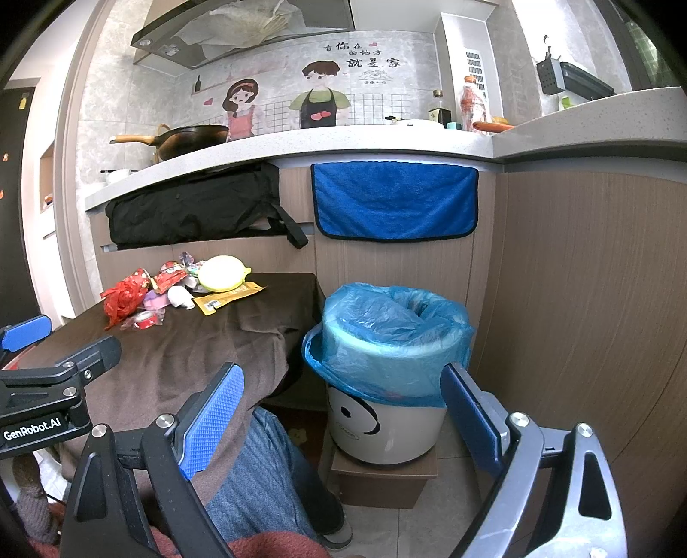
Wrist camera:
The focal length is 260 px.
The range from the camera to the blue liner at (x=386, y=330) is 39 centimetres.
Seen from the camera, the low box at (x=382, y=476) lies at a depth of 42 centimetres.
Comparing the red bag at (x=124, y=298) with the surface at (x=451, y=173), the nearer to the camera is the red bag at (x=124, y=298).
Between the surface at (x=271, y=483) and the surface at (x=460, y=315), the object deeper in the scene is the surface at (x=460, y=315).
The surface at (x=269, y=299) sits 48 centimetres from the camera.
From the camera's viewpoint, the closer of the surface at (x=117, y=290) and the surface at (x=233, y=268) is the surface at (x=117, y=290).
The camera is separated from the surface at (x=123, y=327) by 36 centimetres.
